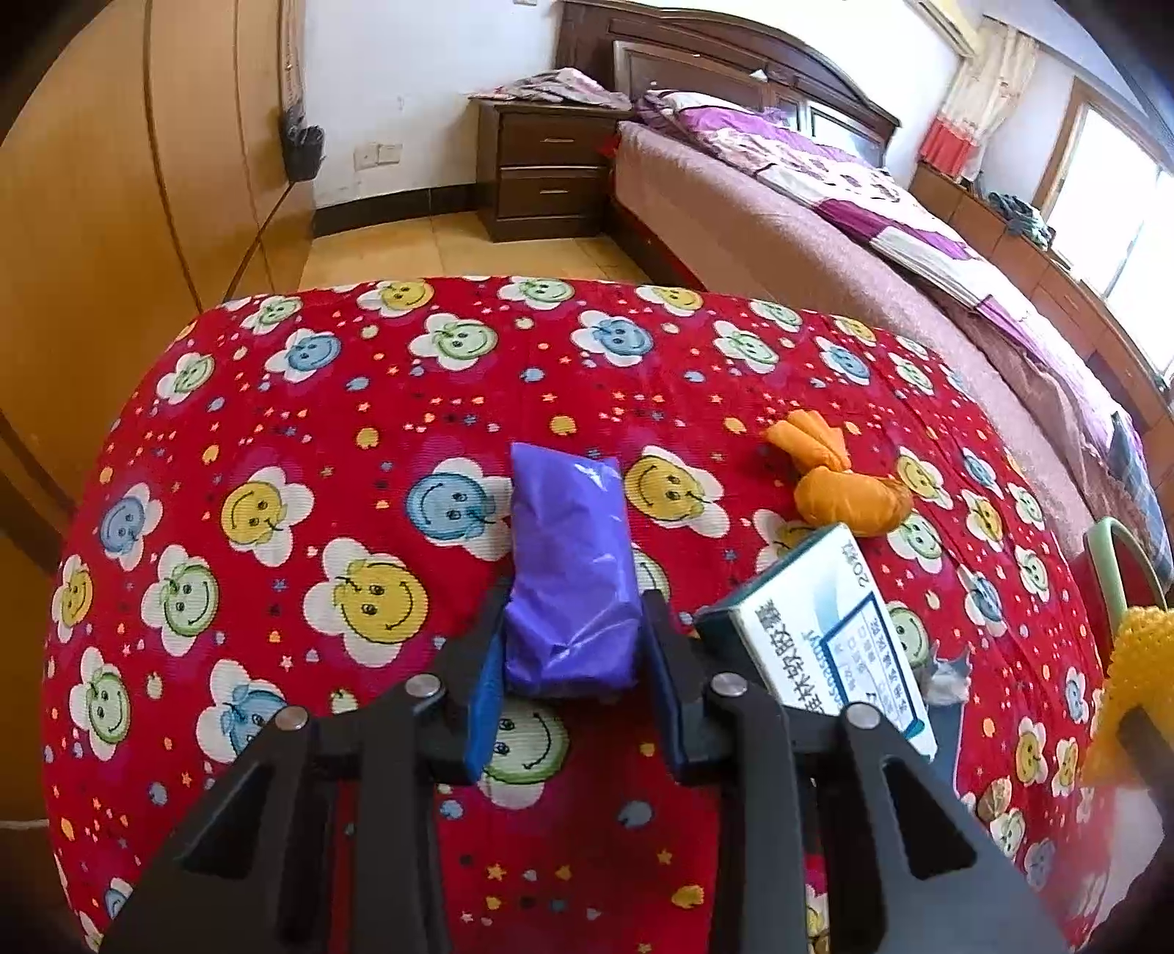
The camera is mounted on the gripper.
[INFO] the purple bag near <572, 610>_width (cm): 3
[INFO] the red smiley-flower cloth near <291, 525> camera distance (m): 0.13
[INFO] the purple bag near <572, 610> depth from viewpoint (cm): 10
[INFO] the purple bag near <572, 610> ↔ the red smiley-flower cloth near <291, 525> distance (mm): 99
